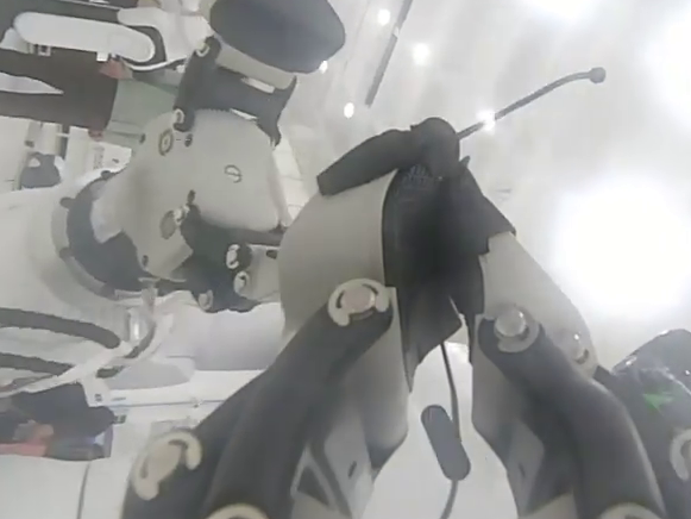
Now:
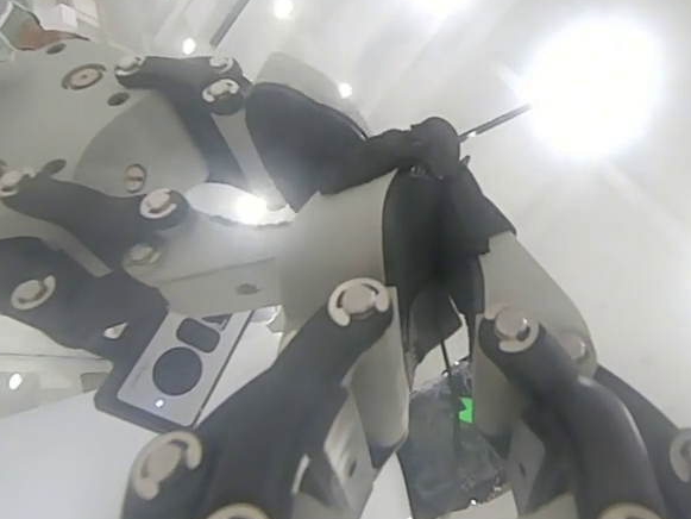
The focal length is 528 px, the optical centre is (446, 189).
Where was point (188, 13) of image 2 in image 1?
[344, 82]
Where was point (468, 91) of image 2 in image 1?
[612, 85]
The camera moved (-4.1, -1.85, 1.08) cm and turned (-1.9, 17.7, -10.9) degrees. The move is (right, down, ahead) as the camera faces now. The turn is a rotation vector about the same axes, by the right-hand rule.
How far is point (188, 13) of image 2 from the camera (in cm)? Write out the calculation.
Match in image 1: (344, 82)
Lens distortion: small
Without the rotation = (344, 82) rotated by (1.9, -17.7, 10.9) degrees = (185, 14)
Parallax in x = 185 - 188 = -3 px, too small to triangulate
Depth ~ 650.0 cm
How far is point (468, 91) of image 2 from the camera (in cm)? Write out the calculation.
Match in image 1: (612, 85)
Lens distortion: small
Without the rotation = (612, 85) rotated by (1.9, -17.7, 10.9) degrees = (462, 89)
Parallax in x = 462 - 468 = -6 px, too small to triangulate
Depth ~ 499.7 cm
